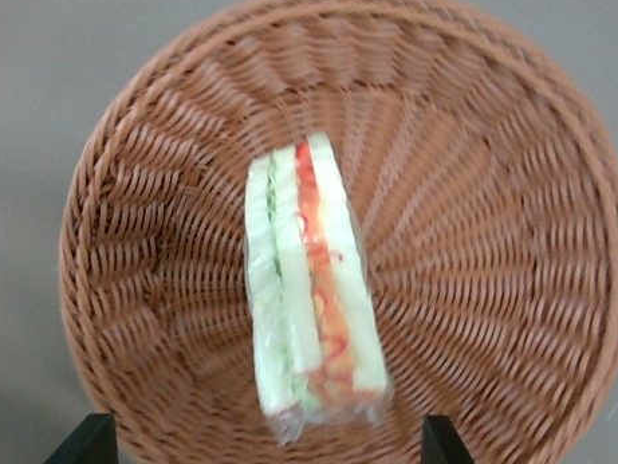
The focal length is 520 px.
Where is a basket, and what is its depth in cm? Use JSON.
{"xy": [510, 263], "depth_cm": 30.0}
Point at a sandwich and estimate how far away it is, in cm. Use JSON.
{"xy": [313, 290], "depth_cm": 21.4}
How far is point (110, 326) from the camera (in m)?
0.281
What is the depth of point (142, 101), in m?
0.248
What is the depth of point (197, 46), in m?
0.244
